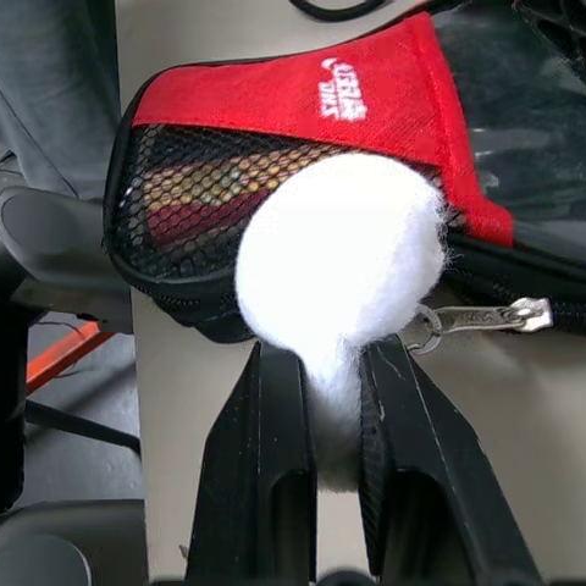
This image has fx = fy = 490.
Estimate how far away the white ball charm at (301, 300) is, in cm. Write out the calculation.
Physical span ≈ 2.8 cm
Edges: (235, 274), (389, 335)
Span in the image = √((389 - 235)² + (335 - 274)²) = 166 px
Depth = focal length × physical span / span in the image = 490 × 2.8 / 166 = 8.3 cm
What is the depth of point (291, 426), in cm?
6.5
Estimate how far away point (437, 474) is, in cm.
6.0
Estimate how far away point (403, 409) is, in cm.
6.7
